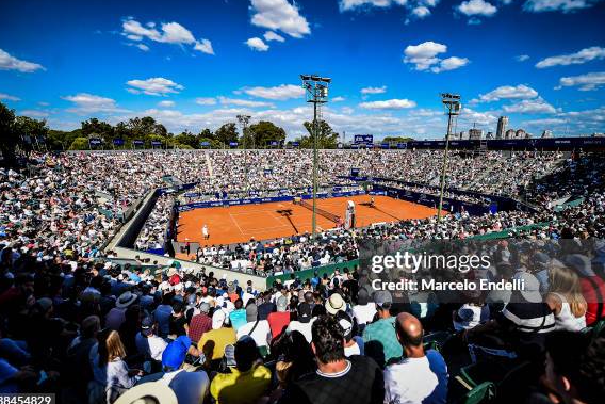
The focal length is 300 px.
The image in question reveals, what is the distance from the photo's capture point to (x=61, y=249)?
593 inches

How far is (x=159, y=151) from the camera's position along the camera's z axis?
58727 mm

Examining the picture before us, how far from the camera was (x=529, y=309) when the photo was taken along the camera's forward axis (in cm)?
422

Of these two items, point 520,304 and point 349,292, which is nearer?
point 520,304

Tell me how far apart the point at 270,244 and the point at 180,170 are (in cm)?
3712

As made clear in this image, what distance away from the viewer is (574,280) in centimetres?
437

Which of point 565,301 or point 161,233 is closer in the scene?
point 565,301

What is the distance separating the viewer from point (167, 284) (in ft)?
38.7

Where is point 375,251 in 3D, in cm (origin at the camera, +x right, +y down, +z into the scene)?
(401, 270, 1648)

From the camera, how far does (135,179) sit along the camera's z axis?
141ft

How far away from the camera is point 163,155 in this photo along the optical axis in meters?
57.6

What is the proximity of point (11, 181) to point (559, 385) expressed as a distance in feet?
115

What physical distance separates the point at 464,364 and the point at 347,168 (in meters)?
67.8

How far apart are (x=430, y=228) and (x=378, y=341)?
63.9 ft

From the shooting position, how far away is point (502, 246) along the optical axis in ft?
41.5

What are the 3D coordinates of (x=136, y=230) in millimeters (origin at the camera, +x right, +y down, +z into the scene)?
(-14973, 2587, 26781)

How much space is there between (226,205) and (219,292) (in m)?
37.0

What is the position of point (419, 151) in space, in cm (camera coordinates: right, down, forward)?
(2796, -1205, 7156)

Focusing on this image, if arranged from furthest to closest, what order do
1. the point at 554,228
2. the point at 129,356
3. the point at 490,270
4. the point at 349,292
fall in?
the point at 554,228, the point at 349,292, the point at 490,270, the point at 129,356

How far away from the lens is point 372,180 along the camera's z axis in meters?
62.0

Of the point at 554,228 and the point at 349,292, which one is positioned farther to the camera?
the point at 554,228

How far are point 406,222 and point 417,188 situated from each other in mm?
29996

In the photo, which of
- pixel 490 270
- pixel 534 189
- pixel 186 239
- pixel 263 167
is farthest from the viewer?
pixel 263 167
